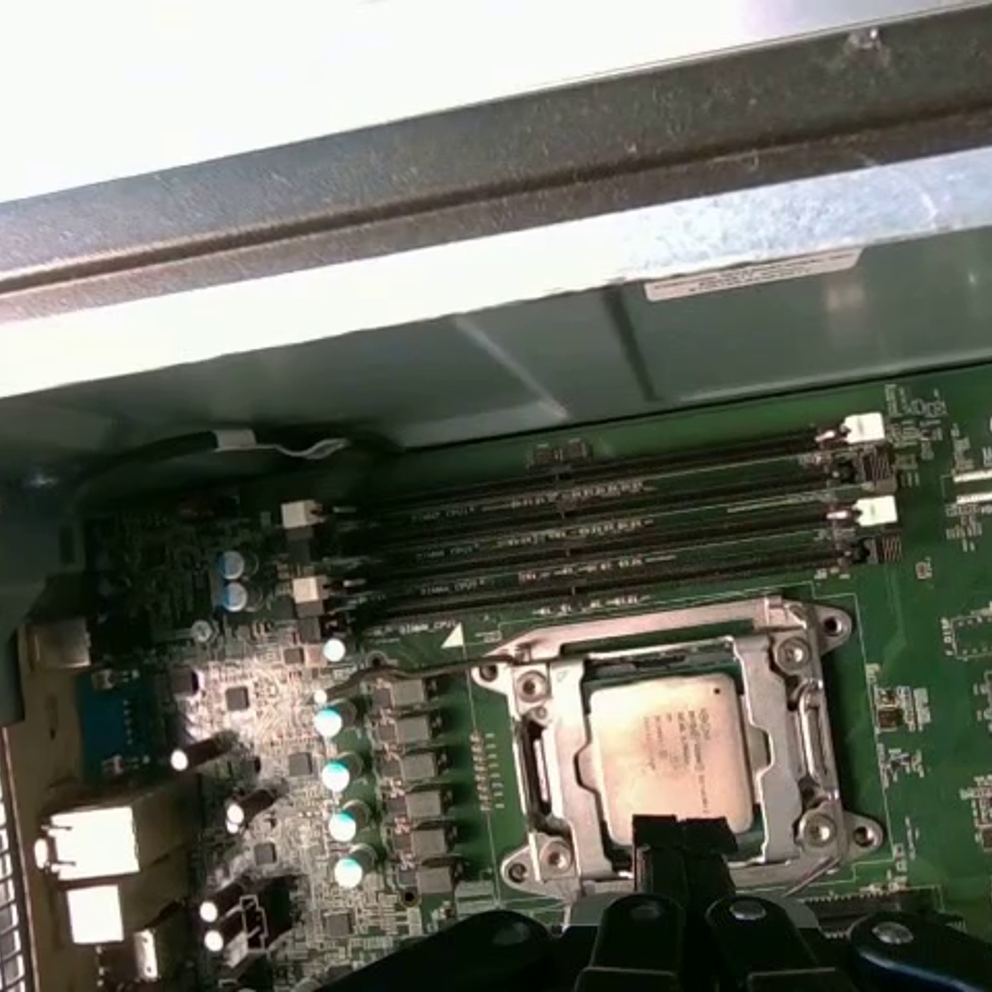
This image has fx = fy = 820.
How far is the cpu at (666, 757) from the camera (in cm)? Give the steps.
Physical size ~ 4.1 cm
Opposite edges: (590, 766), (744, 749)
Size in pixels = sqrt((744 - 590)**2 + (766 - 749)**2) = 155 px
Depth = focal length * physical size / size in pixels = 820 * 4.1 / 155 = 21.7 cm
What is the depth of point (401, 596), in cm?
22.8
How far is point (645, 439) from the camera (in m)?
0.22
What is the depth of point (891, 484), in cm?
20.8
